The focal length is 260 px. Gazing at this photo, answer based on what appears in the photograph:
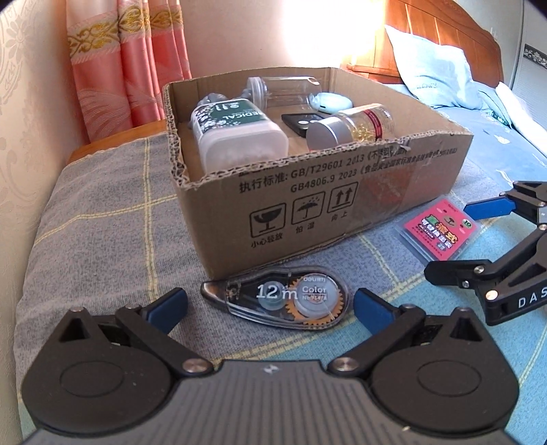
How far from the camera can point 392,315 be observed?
3.66 inches

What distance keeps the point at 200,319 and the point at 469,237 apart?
0.741 feet

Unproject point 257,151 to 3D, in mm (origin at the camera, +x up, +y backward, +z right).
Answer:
(58, -181, -9)

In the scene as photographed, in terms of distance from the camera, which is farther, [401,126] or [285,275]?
[401,126]

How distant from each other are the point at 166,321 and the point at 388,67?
124.3 cm

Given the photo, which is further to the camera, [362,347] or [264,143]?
[264,143]

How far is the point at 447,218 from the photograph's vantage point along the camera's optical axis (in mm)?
187

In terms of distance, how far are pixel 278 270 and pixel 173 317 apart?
70mm

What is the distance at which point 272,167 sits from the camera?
110mm

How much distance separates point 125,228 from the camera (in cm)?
18.6

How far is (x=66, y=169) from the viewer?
0.257 meters

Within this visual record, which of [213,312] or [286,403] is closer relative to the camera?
[286,403]

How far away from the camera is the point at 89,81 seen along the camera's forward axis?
1.001 feet

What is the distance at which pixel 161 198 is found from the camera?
215 millimetres

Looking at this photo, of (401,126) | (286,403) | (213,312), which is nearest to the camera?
(286,403)

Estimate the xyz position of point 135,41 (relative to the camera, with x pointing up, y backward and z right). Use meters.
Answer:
(0.320, -0.299, -0.229)

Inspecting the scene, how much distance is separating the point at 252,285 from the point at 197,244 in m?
0.042

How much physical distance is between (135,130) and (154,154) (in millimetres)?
108

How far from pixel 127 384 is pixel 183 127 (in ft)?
0.986

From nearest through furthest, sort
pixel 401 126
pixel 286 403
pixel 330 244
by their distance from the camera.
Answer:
1. pixel 286 403
2. pixel 330 244
3. pixel 401 126

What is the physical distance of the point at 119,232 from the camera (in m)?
0.182

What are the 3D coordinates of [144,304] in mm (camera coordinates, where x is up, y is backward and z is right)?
(-46, -142, -79)

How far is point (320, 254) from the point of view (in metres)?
0.175
